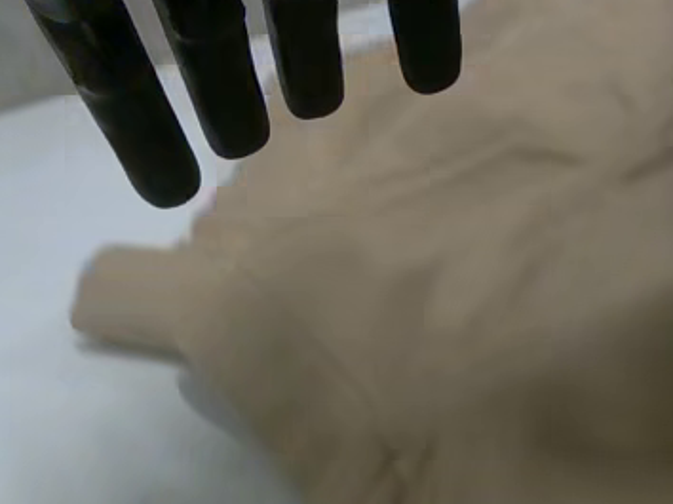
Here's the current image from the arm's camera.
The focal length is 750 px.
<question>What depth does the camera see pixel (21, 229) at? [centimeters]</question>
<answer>49.1</answer>
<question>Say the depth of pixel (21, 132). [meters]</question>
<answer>0.599</answer>
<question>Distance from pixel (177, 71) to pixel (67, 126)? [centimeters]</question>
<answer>12.5</answer>
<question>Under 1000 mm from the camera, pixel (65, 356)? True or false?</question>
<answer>true</answer>
